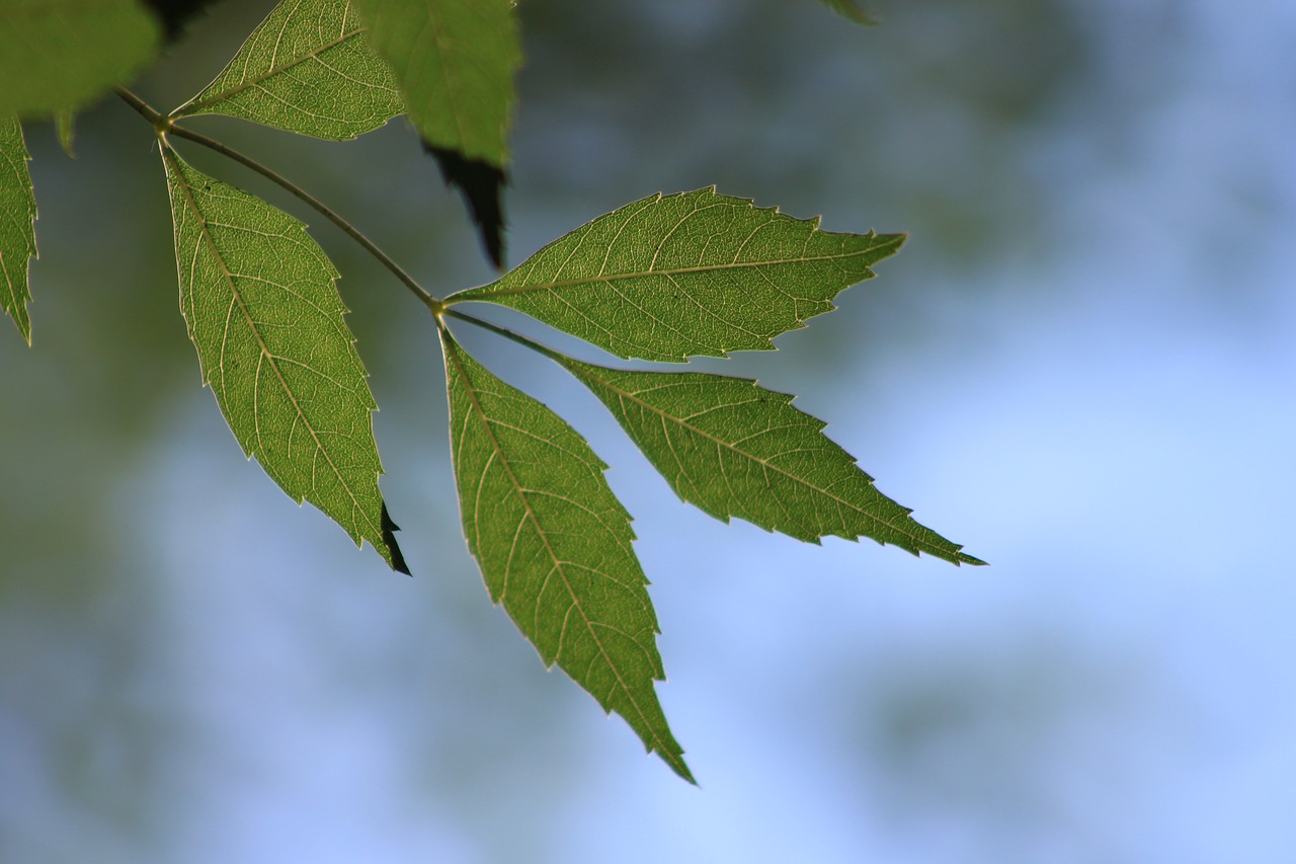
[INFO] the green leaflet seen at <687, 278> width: 3 centimeters
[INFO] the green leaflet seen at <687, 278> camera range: 28 centimeters
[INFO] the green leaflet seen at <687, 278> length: 8 centimeters
